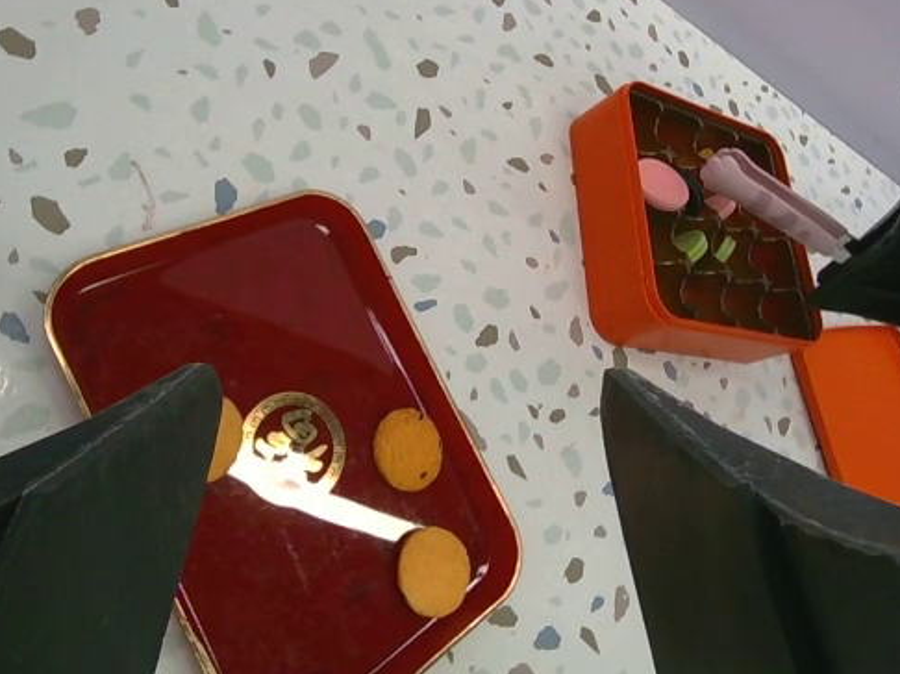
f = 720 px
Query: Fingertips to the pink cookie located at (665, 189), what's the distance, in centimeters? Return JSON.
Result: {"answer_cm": 39.4}
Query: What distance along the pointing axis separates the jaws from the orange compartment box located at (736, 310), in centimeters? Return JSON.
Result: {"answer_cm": 24.5}
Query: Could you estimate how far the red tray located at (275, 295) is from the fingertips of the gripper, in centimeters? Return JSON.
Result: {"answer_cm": 24.8}
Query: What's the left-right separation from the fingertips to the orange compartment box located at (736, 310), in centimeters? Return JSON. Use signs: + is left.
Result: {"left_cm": -22.1}
